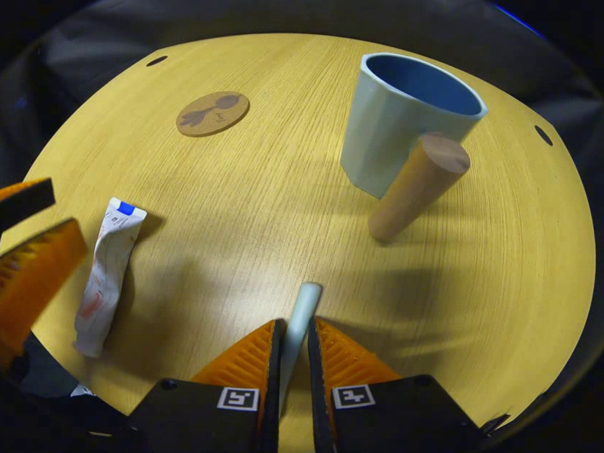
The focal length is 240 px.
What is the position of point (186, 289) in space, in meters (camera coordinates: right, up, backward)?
(-0.082, -0.051, -0.146)

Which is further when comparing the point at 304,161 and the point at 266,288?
the point at 304,161

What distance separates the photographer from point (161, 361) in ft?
0.407

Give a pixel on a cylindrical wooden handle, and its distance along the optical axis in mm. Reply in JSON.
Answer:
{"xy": [417, 188], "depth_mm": 83}

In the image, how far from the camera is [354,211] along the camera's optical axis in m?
0.167

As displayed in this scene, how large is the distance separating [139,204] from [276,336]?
0.173 meters

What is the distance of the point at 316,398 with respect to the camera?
0.065 meters

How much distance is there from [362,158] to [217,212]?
11.4 cm

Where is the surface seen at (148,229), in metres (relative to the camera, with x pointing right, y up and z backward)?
(-0.128, -0.003, -0.163)

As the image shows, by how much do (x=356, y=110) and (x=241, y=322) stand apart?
16.8 cm

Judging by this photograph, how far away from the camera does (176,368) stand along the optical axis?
0.403ft

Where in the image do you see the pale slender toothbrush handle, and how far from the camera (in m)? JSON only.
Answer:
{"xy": [300, 318], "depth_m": 0.133}

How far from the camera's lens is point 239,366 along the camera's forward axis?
0.283 ft

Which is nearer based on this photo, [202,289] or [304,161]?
[202,289]

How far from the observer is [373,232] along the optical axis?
15.1cm

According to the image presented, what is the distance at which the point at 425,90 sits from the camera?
12.3cm

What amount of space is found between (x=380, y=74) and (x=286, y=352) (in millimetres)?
217

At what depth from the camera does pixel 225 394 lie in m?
0.059

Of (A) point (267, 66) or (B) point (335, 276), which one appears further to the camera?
(A) point (267, 66)
